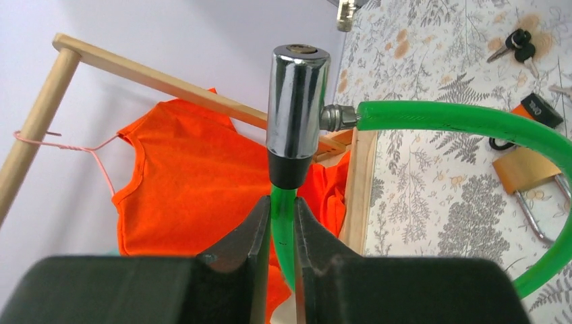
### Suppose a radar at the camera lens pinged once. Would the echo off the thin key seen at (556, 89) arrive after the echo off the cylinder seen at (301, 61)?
yes

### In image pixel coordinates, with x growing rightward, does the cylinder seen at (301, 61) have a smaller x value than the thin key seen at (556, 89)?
yes

